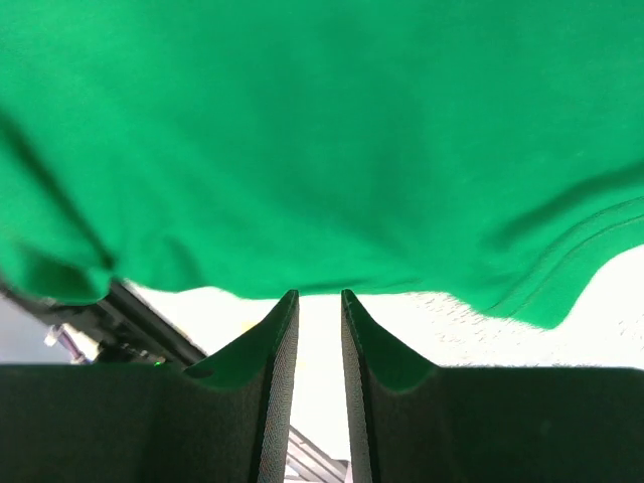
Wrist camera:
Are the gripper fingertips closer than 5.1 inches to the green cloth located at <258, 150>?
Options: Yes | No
Yes
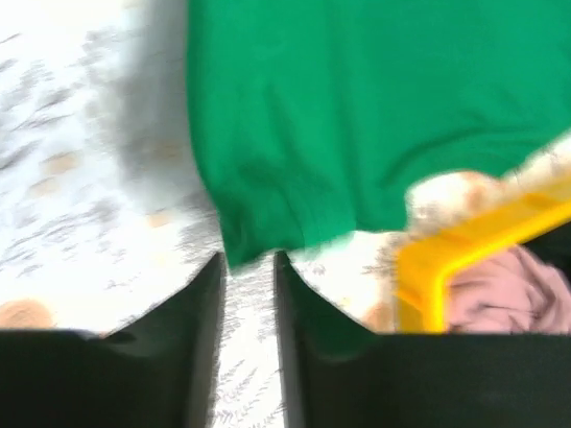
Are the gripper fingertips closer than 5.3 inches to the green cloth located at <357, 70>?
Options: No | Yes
No
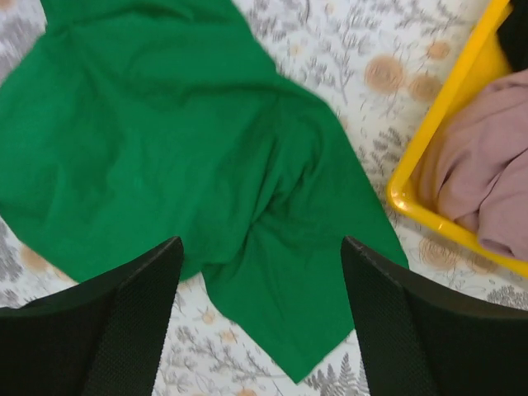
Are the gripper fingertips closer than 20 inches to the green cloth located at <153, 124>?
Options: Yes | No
Yes
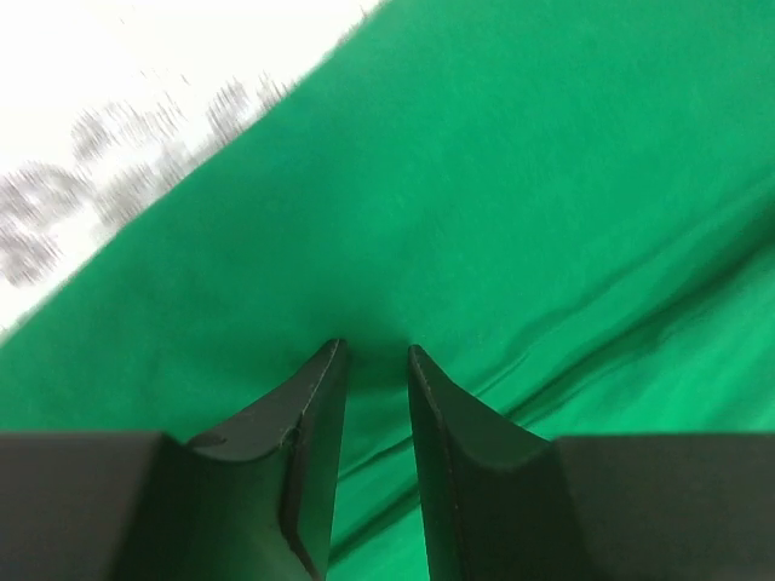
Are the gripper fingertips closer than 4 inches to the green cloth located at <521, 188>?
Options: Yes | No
Yes
